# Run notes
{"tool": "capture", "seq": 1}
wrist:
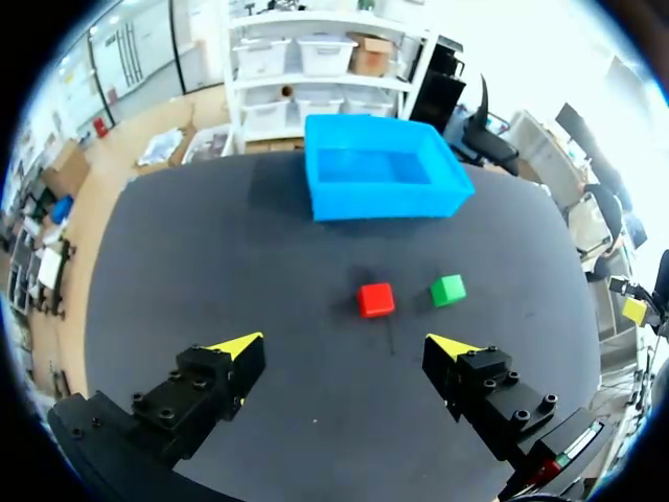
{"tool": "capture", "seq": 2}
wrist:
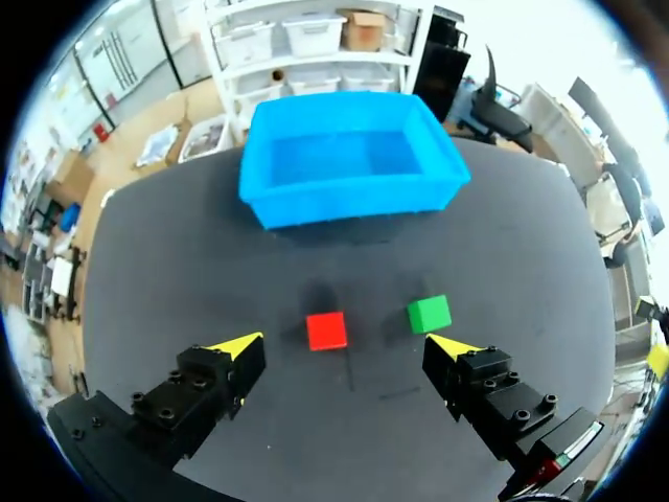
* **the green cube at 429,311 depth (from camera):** 18.6 cm
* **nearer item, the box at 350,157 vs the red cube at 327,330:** The red cube
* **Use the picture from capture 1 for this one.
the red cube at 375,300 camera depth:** 22.4 cm
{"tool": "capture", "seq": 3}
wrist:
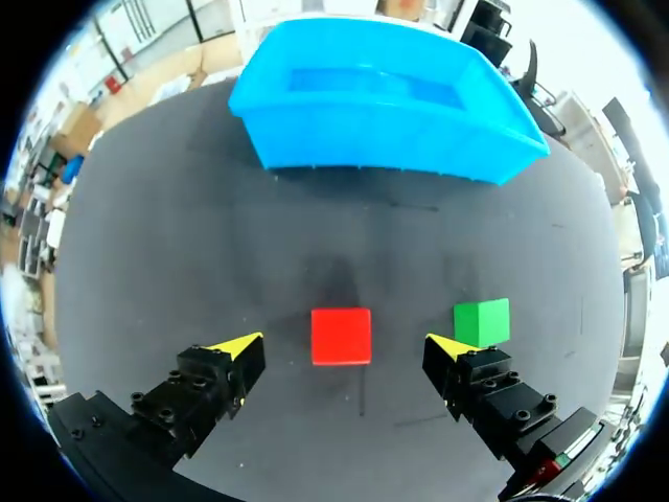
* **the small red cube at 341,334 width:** 3.1 cm
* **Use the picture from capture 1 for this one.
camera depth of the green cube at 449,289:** 24.1 cm
